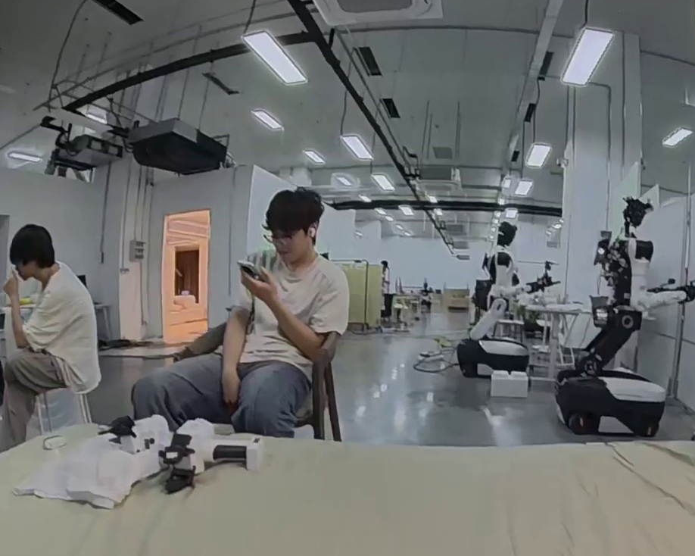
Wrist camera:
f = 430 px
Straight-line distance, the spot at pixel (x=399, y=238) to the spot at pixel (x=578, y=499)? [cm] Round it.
Close to 764 cm.

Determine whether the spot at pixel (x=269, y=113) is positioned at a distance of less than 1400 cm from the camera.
yes

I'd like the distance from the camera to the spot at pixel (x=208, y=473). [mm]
The spot at pixel (x=208, y=473) sits about 855 mm away.

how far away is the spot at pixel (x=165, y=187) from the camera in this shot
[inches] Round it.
Looks like 307 in.

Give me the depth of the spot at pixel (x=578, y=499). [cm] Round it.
It's roughly 60 cm from the lens.

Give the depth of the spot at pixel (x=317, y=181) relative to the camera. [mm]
The depth is 8549 mm.

